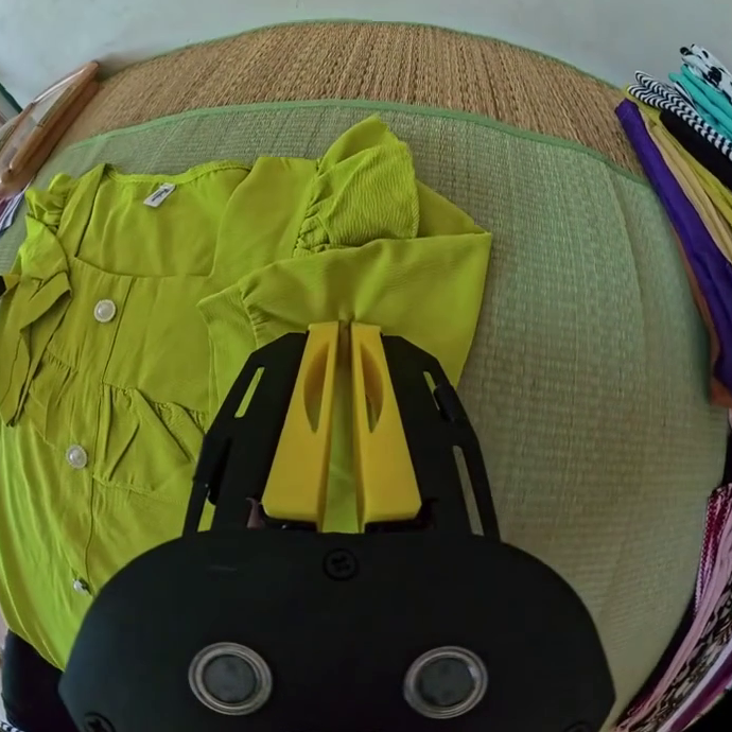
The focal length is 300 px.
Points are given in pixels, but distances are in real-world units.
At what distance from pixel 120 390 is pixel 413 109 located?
38.0 centimetres

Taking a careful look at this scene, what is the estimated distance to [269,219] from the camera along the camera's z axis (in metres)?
0.189

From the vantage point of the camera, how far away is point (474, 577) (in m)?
0.047

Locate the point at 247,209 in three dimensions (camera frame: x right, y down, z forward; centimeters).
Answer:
(-8.7, -11.5, 18.8)

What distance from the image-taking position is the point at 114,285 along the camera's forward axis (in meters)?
0.201

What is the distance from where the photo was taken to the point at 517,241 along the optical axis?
8.08 inches

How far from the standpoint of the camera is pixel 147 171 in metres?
0.229

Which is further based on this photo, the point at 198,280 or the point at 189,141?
the point at 189,141

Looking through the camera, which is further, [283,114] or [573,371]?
[283,114]

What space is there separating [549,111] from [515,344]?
309mm

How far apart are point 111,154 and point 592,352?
1.942 ft

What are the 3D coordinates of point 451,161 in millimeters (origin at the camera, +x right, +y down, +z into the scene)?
(80, -178, 219)

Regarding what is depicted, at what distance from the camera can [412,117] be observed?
22.8 cm

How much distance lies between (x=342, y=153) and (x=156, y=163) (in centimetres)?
23.3

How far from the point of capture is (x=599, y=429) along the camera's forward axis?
179 mm

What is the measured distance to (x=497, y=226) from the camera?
0.680 feet

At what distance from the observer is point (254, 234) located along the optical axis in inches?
7.40

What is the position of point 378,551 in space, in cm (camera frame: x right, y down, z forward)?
(0.3, 3.5, 5.1)

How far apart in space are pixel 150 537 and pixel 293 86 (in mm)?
476

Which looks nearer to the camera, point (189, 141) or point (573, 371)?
point (573, 371)
